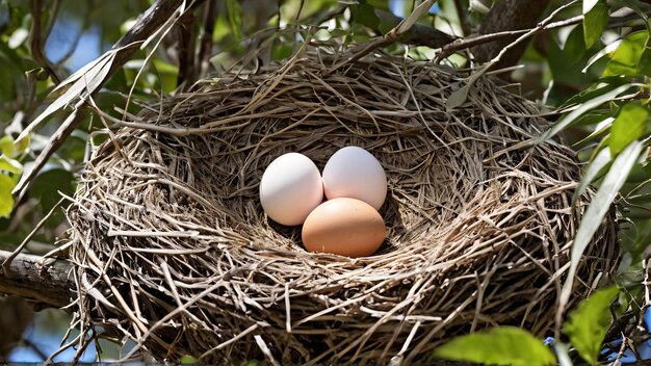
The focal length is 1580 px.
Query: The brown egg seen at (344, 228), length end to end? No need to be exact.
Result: Roughly 6 cm.
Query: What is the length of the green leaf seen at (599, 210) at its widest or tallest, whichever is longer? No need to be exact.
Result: Estimated 9 cm.
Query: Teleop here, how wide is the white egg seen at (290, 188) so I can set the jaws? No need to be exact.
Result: 5 cm, roughly.
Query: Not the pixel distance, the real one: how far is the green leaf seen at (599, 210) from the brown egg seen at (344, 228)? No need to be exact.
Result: 32 cm or so.
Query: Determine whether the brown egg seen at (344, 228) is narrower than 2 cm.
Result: No.
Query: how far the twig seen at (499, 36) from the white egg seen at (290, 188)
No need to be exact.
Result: It's about 19 cm.
